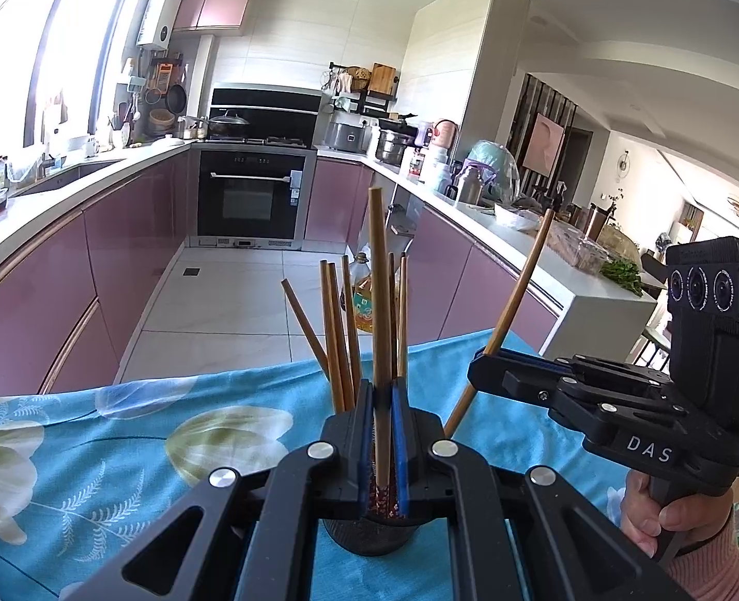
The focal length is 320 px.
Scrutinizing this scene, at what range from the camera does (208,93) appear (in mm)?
1909

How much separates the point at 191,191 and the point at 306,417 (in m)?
2.130

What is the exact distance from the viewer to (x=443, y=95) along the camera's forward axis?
162.7 cm

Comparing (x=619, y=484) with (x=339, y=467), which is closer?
(x=339, y=467)

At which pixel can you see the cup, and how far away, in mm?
[370, 534], 174 mm

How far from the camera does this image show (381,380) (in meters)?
0.119

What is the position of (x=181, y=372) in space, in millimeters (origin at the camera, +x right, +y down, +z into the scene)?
(-809, 301, 1166)

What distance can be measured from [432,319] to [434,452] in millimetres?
1151

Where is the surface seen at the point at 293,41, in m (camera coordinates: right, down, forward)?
(-0.627, -2.079, 1.871)

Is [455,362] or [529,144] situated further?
[529,144]

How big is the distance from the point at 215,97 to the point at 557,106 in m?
3.575

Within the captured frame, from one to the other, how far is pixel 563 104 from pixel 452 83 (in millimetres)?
2416

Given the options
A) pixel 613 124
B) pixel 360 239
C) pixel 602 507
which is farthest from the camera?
pixel 613 124

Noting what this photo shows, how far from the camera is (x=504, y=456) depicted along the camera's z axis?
0.305 metres

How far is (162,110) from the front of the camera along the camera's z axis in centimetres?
172.6

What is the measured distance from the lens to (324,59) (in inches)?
79.83

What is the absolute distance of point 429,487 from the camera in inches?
2.66

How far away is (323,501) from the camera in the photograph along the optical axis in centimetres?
6.5
